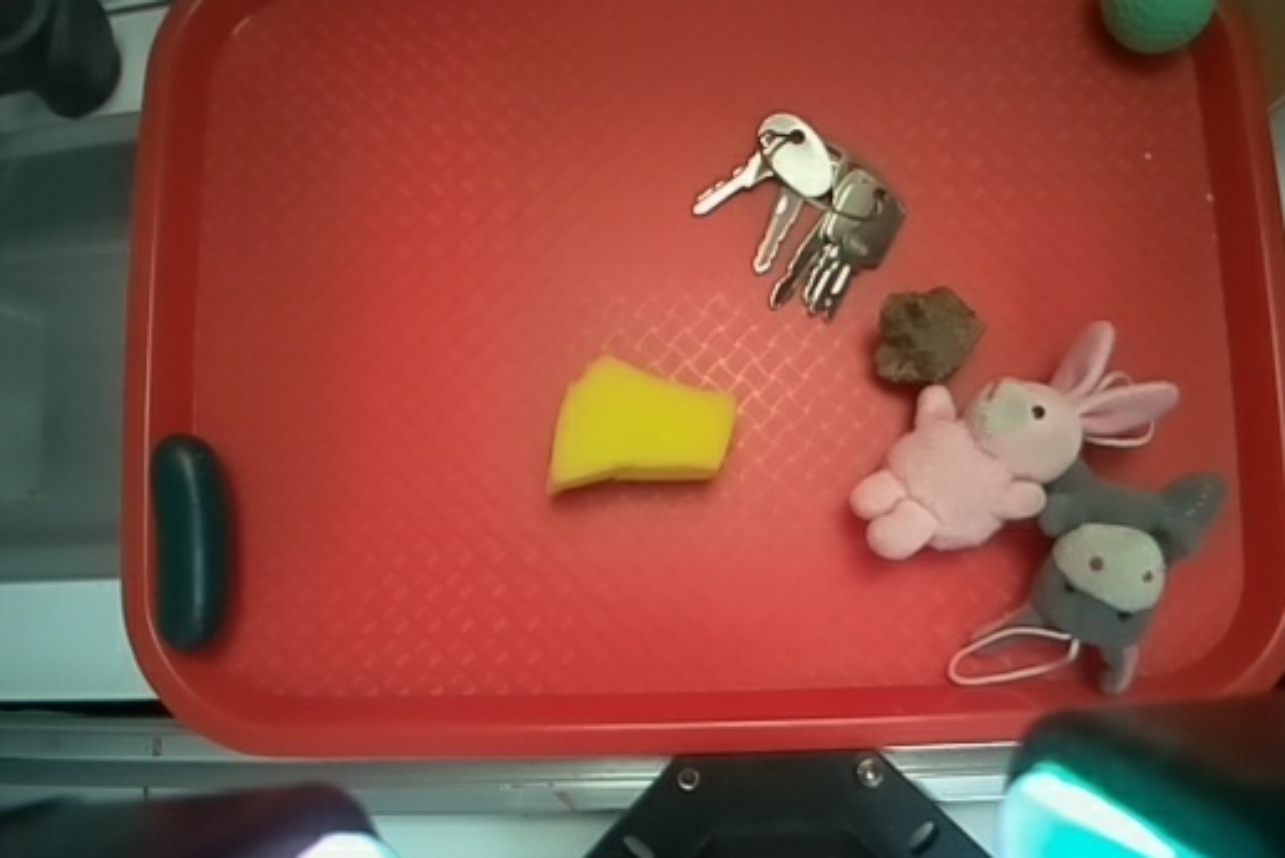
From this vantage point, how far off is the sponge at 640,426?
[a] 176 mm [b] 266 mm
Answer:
b
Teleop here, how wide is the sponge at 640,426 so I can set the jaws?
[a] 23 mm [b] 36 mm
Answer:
b
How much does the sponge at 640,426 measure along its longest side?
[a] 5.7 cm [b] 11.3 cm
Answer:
a
